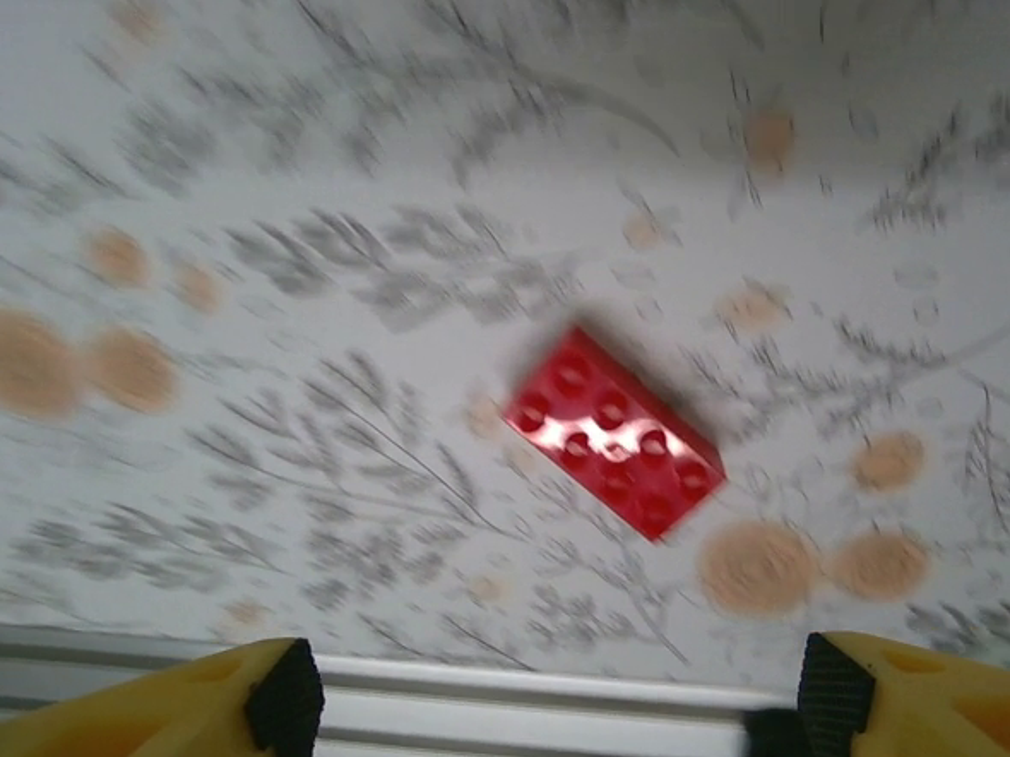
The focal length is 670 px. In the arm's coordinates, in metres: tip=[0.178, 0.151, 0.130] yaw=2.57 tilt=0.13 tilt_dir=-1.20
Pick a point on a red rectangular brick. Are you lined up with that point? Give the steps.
Red rectangular brick: at (611, 454)
Where the gripper would land: (594, 406)
Gap right in the picture ≈ 0.005 m
Gap up in the picture ≈ -0.016 m
Picture right, in the arm's axes = (cos(yaw), sin(yaw)) = (cos(2.57), sin(2.57)) = (-0.841, 0.541)
Picture up, in the arm's axes = (-sin(yaw), cos(yaw)) = (-0.541, -0.841)
Move = gap right × picture right + gap up × picture up = 0.005 × (-0.841, 0.541) + (-0.016) × (-0.541, -0.841) = (0.004, 0.016) m
Goal = tip + move = (0.178, 0.151) + (0.004, 0.016) = (0.182, 0.167) m
Distance to move = √(0.004² + 0.016²) = 0.016 m
Lined up (within 0.02 m)? 0.016 < 0.02, so yes
